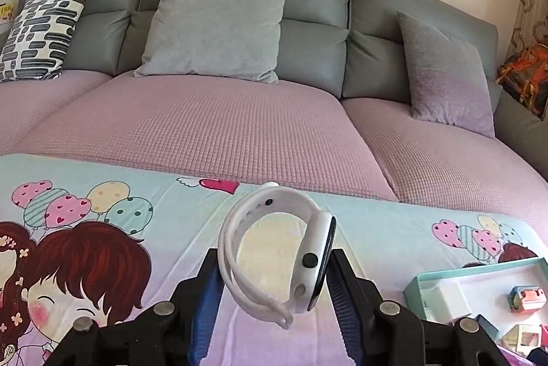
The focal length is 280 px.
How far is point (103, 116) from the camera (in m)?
0.47
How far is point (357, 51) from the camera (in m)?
0.85
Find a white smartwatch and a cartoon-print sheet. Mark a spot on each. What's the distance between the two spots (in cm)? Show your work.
White smartwatch: at (273, 197), depth ≈ 12.0 cm
Cartoon-print sheet: at (44, 242), depth ≈ 22.2 cm
Gap across the image ≈ 25.5 cm
Depth gap = 22.2 - 12.0 = 10.2 cm
Total distance = √(gap across the image² + depth gap²) = √(25.5² + 10.2²) = 27.5 cm
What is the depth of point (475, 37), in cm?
84.5
